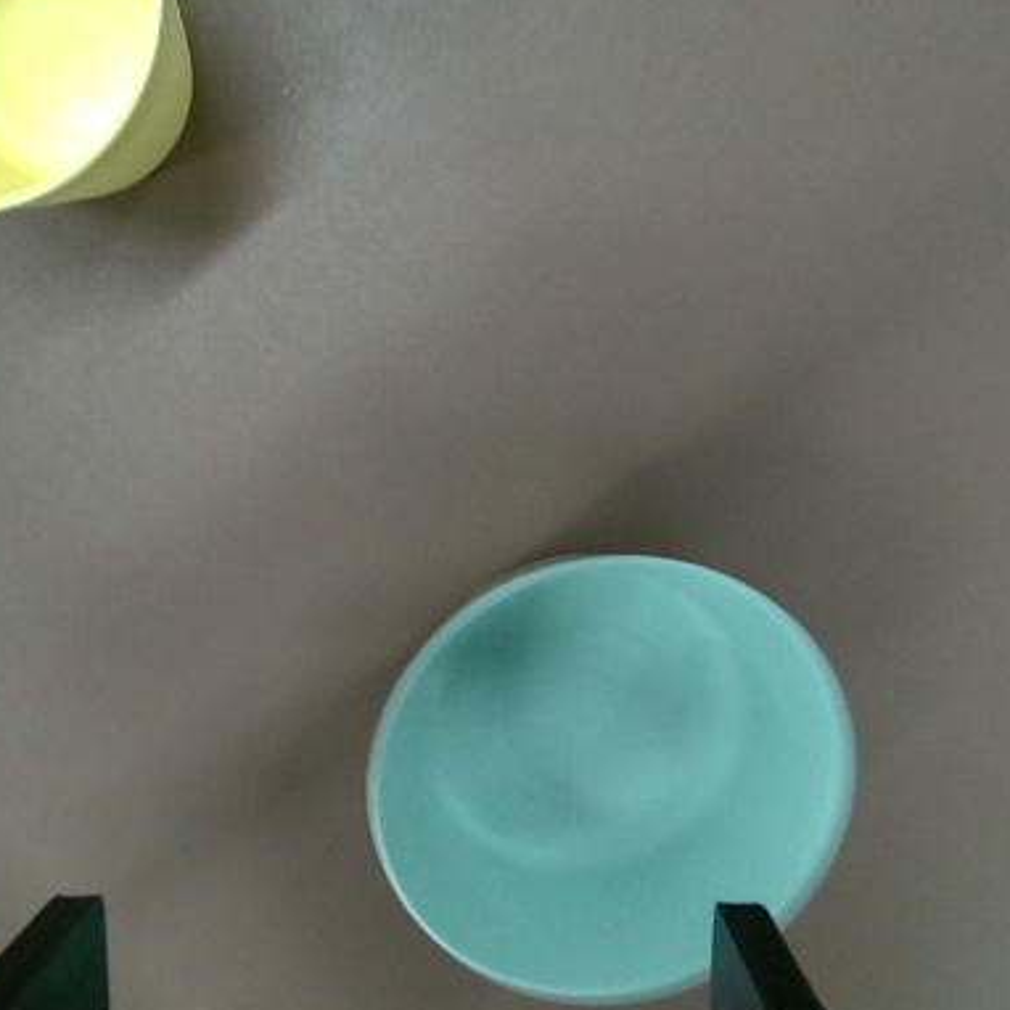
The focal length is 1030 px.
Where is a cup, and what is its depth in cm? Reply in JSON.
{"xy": [614, 746], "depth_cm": 29.7}
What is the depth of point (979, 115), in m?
0.264
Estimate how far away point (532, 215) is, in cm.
26.0
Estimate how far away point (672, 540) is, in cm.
28.3
